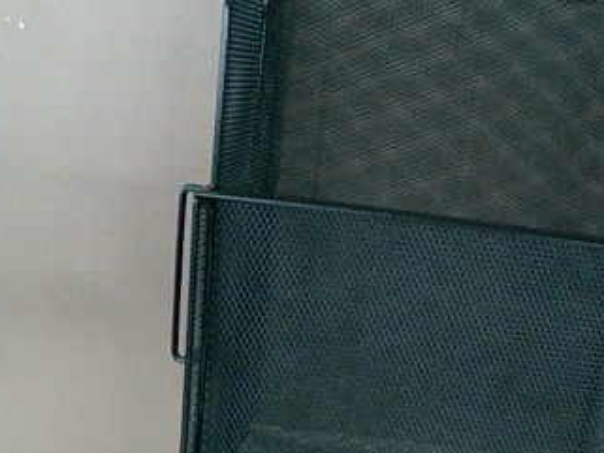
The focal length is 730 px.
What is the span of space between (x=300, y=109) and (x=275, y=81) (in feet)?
0.075

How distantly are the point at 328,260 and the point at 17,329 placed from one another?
226mm

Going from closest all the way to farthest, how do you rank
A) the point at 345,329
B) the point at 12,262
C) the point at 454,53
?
1. the point at 454,53
2. the point at 345,329
3. the point at 12,262

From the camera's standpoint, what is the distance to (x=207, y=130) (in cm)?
48.6

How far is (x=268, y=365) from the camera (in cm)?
49.5

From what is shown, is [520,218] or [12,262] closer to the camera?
[520,218]

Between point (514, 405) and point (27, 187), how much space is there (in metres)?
0.356

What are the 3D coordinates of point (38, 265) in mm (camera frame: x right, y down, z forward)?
(-176, 27, 521)

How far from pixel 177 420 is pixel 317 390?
0.351ft

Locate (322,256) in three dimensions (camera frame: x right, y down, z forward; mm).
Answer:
(14, 20, 474)

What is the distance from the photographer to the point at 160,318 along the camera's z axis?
515mm

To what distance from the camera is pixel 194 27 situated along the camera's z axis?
0.475m

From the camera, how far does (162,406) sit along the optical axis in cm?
52.7

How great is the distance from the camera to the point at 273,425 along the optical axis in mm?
504

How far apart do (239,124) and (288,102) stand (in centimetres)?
8.2

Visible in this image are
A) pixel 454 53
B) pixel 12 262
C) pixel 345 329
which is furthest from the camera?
pixel 12 262

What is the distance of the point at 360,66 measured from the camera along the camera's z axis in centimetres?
46.0

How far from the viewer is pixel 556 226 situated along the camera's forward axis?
18.07 inches

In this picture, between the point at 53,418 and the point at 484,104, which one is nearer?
the point at 484,104

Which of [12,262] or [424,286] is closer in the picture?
[424,286]

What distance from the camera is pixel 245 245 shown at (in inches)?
14.84

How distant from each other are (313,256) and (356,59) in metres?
0.128

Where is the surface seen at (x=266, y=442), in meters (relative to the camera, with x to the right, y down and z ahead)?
(-0.024, 0.148, 0.501)
